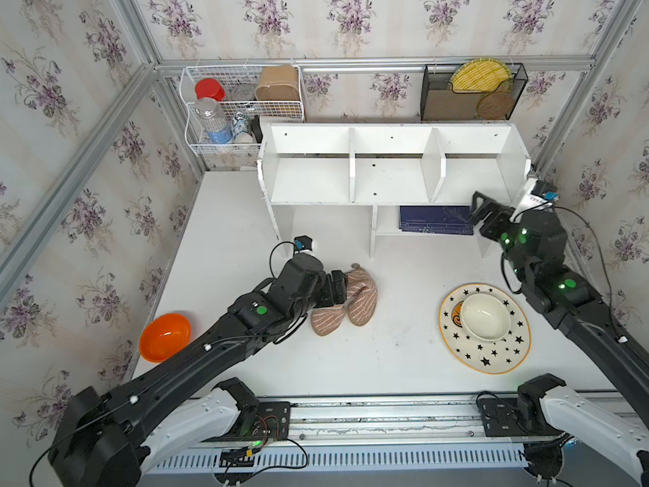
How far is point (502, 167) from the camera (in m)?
0.88
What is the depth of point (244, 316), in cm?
54.7
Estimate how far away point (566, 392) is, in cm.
63.1
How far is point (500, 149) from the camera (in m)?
0.86
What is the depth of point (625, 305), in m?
0.91
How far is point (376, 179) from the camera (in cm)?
86.3
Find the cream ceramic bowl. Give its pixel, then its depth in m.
(485, 316), 0.879 m
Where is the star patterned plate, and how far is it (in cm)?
(502, 356), 82.1 cm
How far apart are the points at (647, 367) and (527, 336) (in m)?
0.41
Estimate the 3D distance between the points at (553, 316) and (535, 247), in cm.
10.4
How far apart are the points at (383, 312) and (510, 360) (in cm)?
31.1
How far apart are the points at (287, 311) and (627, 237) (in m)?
0.88
